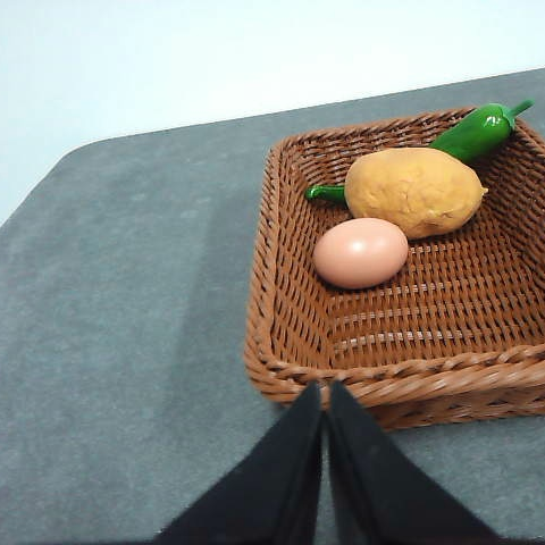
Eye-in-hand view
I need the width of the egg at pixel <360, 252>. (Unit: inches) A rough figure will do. approximately 2 in
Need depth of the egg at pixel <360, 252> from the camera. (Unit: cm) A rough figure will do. approximately 31 cm
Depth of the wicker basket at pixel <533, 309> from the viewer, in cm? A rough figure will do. approximately 30 cm
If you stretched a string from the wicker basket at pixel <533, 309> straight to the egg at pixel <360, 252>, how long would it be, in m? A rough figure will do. approximately 0.10 m
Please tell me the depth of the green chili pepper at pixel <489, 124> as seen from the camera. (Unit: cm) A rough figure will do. approximately 37 cm
